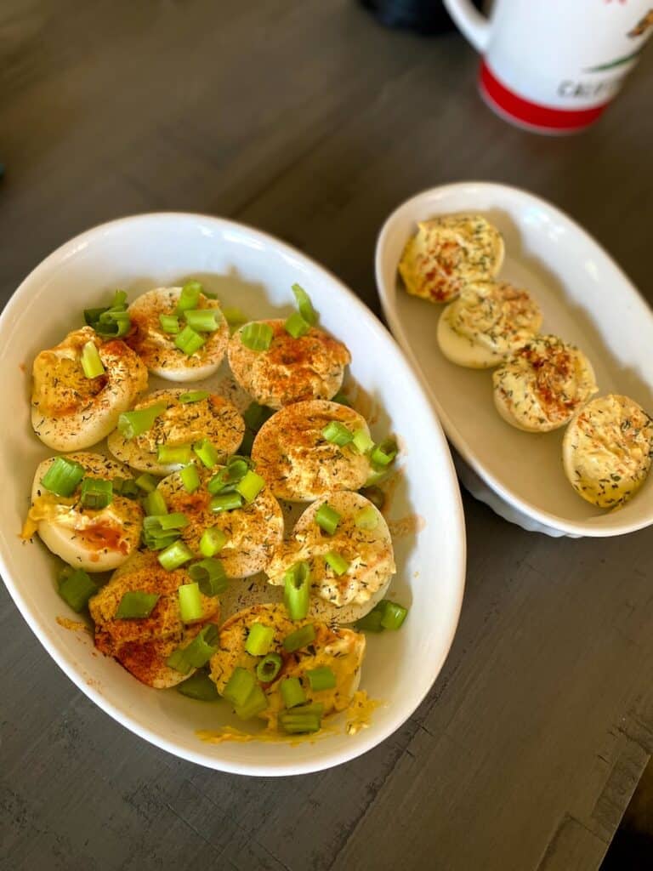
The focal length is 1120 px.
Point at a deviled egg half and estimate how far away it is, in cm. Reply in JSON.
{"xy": [286, 667], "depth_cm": 40.9}
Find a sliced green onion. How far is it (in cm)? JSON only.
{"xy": [297, 589], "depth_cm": 41.2}
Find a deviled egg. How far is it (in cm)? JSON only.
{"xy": [177, 429], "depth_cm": 44.1}
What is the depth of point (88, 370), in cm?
43.7
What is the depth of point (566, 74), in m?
0.545
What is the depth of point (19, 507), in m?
0.411
